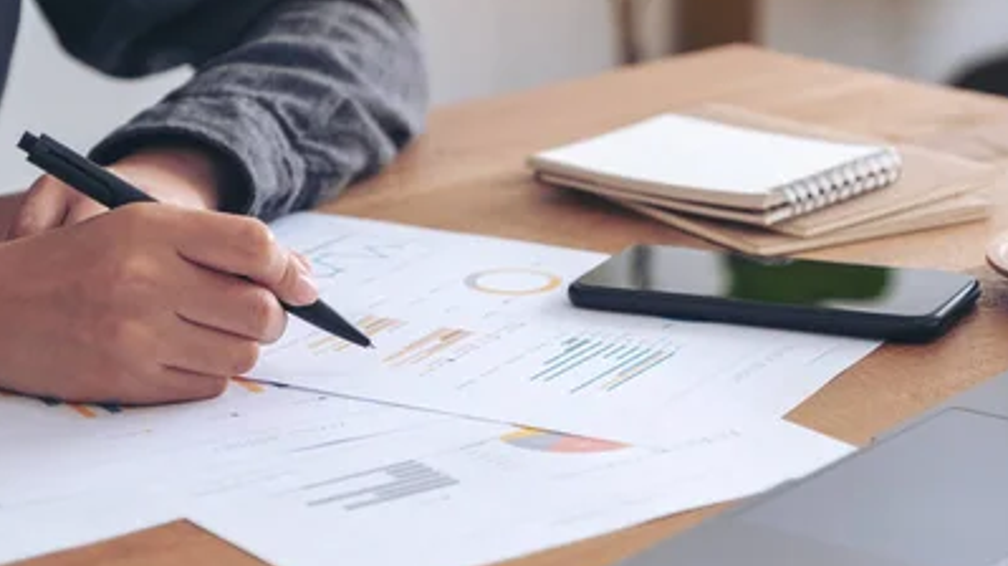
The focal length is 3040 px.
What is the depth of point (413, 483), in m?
0.992
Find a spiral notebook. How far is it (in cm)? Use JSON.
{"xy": [721, 168], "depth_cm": 127.9}
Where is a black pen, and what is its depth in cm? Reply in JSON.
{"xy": [132, 195], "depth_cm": 114.0}
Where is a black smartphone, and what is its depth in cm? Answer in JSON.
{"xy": [776, 291], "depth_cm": 113.8}
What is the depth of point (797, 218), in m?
1.237
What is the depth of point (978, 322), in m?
1.125
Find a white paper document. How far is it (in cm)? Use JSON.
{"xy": [488, 499], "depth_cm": 98.1}
